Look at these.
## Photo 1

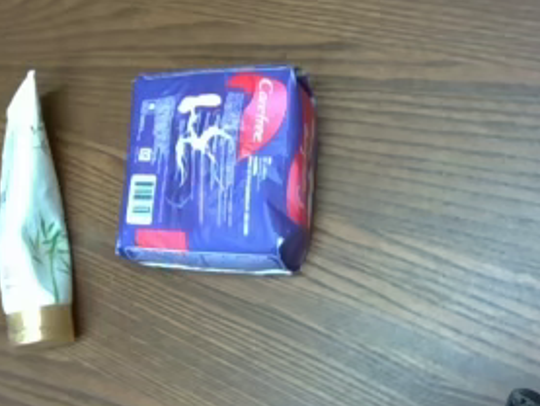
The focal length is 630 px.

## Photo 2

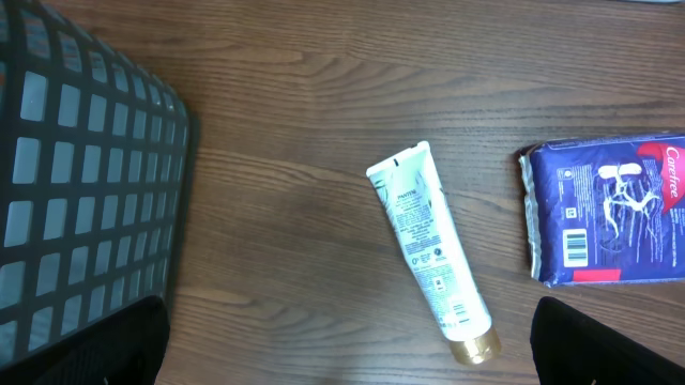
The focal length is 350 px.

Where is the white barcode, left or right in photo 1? left
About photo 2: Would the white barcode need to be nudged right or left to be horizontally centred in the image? left
